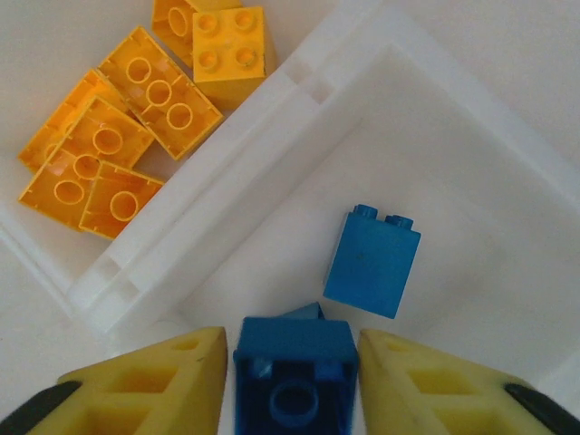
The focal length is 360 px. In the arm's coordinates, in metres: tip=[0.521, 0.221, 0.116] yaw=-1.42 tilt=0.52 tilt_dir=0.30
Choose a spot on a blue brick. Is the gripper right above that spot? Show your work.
Blue brick: at (294, 394)
Where the gripper would land: (293, 344)
Offset right in the image ≈ 0.002 m
Offset up in the image ≈ -0.009 m
Image right, in the arm's axes = (cos(yaw), sin(yaw)) = (cos(-1.42), sin(-1.42)) = (0.150, -0.989)
Image up, in the arm's axes = (-sin(yaw), cos(yaw)) = (0.989, 0.150)
Move = offset right × image right + offset up × image up = 0.002 × (0.150, -0.989) + (-0.009) × (0.989, 0.150) = (-0.009, -0.003) m
Goal = tip + move = (0.521, 0.221) + (-0.009, -0.003) = (0.512, 0.218) m
Distance to move = √((-0.009)² + (-0.003)²) = 0.009 m
Lined up (within 0.02 m)? 0.009 < 0.02, so yes
